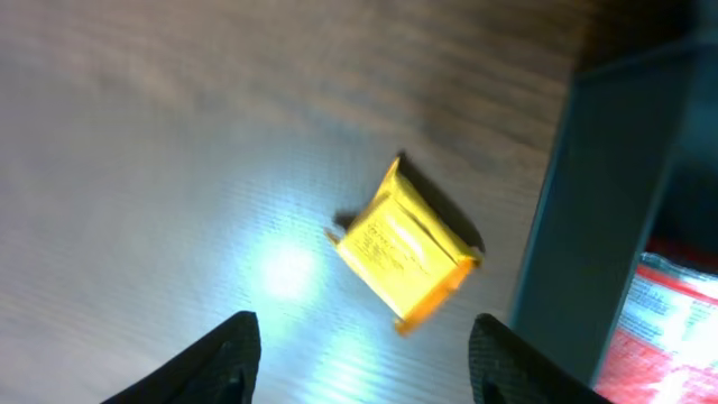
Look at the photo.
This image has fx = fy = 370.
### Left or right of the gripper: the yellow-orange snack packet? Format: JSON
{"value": "right"}

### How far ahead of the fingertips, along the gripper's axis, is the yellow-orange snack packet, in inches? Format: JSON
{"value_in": 3.5}

